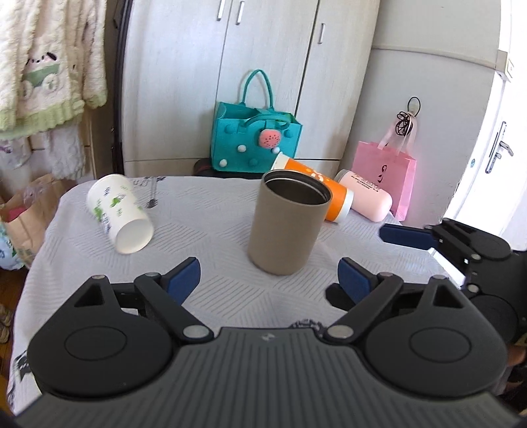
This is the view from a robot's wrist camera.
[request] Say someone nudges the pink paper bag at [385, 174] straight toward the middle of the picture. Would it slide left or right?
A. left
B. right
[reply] A
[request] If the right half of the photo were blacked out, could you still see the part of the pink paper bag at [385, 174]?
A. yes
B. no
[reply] B
